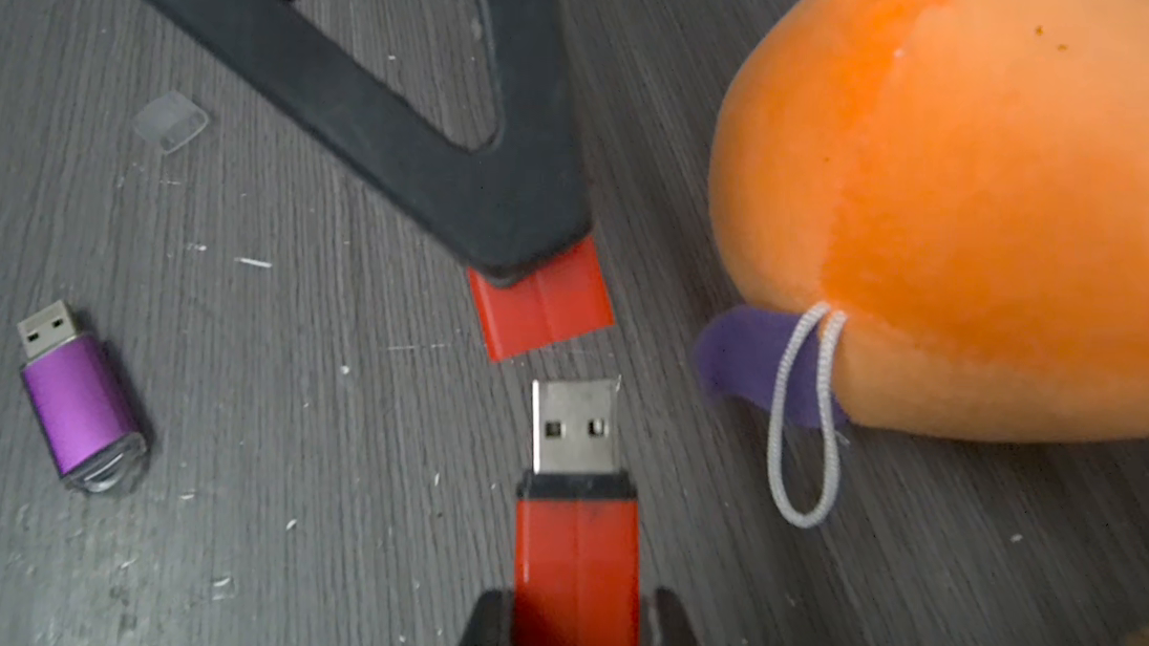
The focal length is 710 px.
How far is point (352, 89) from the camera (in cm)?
8.2
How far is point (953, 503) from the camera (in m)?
0.167
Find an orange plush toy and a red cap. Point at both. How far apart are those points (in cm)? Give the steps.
Orange plush toy: at (1044, 178), depth ≈ 10.9 cm
Red cap: at (554, 305), depth ≈ 9.0 cm
Offset in the image plane ≈ 7.7 cm
Depth offset = 10.9 − 9.0 = 1.9 cm
Total distance = √(offset in the image plane² + depth offset²) = √(7.7² + 1.9²) = 7.9 cm
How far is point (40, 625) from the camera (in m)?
0.151
